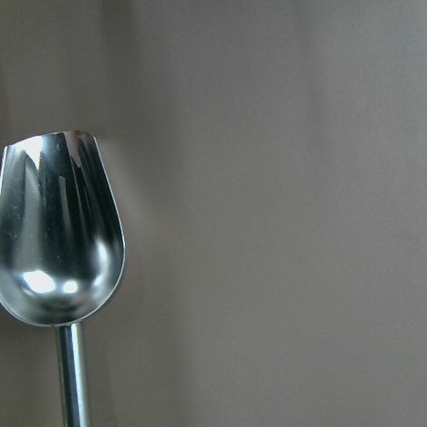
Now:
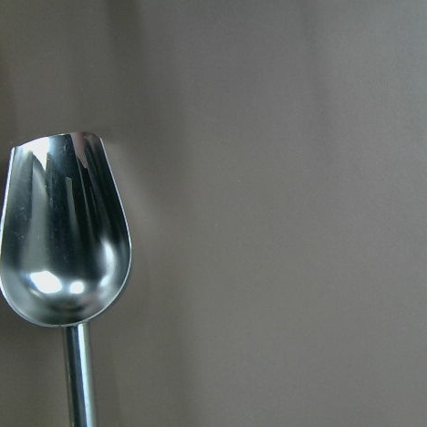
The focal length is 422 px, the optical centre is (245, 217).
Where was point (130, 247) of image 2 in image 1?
[123, 246]
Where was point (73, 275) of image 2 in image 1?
[66, 275]
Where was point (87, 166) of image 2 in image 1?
[80, 165]
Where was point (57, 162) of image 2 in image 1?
[50, 161]
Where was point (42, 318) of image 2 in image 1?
[35, 318]
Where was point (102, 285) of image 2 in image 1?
[96, 284]
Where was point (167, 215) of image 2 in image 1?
[161, 215]
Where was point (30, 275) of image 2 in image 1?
[23, 275]
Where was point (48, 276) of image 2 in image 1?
[41, 276]
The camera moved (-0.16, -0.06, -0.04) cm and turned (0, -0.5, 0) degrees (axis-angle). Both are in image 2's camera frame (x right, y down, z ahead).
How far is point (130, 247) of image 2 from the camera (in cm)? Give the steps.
Match in image 1: (123, 246)
Lens distortion: small
Without the rotation = (123, 246) rotated by (0, 0.5, 0) degrees = (127, 246)
Disparity in x = 127 - 130 = -3 px, too small to triangulate
Depth ≈ 31.3 cm
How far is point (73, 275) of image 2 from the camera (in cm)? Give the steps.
Match in image 1: (66, 275)
Lens distortion: small
Without the rotation = (66, 275) rotated by (0, 0.5, 0) degrees = (70, 275)
Disparity in x = 70 - 73 = -3 px, too small to triangulate
Depth ≈ 31.7 cm
